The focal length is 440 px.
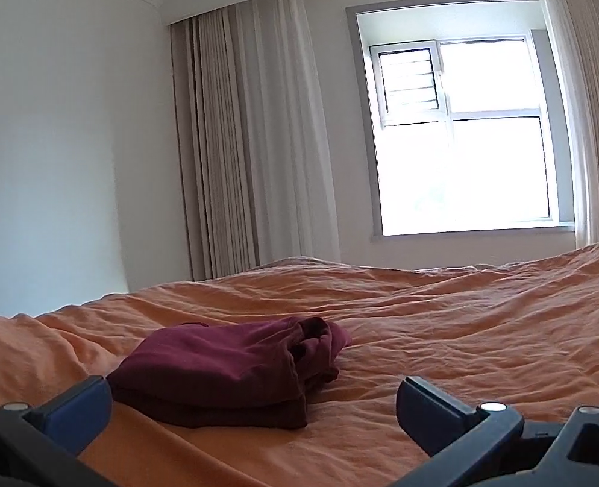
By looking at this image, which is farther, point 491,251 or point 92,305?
point 491,251

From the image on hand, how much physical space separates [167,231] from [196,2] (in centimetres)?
178.7

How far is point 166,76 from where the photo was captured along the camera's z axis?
10.303 ft

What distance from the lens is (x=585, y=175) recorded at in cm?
245.6

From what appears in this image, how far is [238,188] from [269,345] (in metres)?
2.85

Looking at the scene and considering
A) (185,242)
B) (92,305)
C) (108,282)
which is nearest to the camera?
(92,305)

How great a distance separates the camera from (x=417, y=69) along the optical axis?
3488 millimetres

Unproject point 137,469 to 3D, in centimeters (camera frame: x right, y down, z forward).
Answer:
(-12.3, 17.4, 29.8)

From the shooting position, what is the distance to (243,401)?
379 mm

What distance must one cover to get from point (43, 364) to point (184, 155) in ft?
9.75

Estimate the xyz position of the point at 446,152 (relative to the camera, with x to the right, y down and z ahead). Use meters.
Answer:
(1.167, -0.722, 3.382)

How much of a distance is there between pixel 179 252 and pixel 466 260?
2.03 metres

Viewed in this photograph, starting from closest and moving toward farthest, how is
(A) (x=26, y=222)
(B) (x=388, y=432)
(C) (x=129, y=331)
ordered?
(B) (x=388, y=432)
(C) (x=129, y=331)
(A) (x=26, y=222)

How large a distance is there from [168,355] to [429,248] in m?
2.76

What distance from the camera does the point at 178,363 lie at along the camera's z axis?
1.315 feet

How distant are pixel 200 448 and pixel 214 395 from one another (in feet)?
0.18

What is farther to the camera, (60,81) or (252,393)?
(60,81)

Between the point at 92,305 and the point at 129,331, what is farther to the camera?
the point at 92,305

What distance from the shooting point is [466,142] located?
3.34 meters

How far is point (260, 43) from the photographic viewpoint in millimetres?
3077

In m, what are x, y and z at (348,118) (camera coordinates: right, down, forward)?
(0.348, -0.873, 3.051)

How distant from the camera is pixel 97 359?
54.1cm

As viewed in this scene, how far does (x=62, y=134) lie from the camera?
6.910 ft
